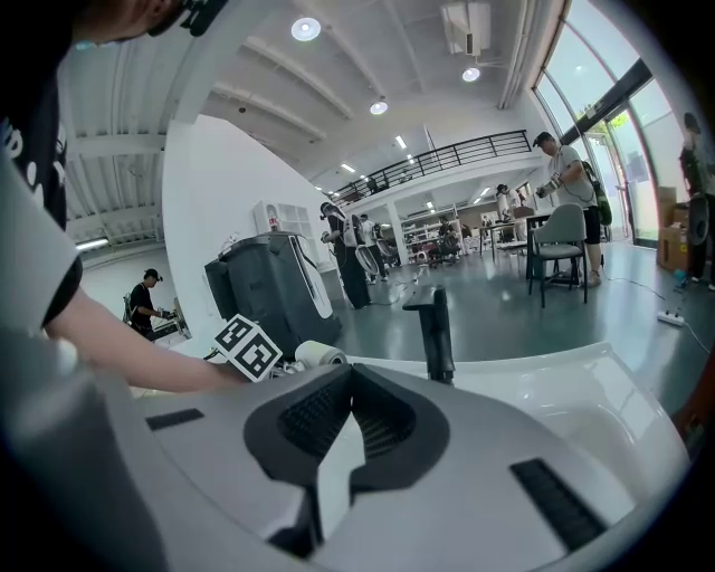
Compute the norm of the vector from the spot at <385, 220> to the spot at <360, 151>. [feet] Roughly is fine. 10 ft.
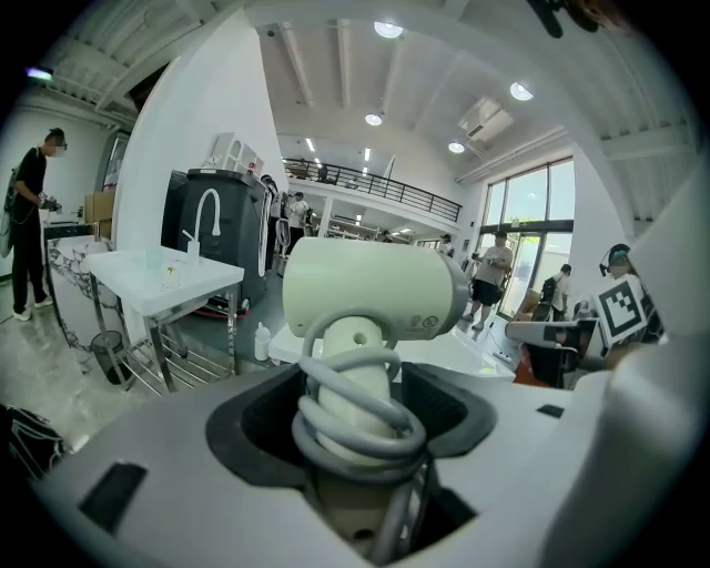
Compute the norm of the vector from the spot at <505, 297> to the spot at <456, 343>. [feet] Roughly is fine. 17 ft.
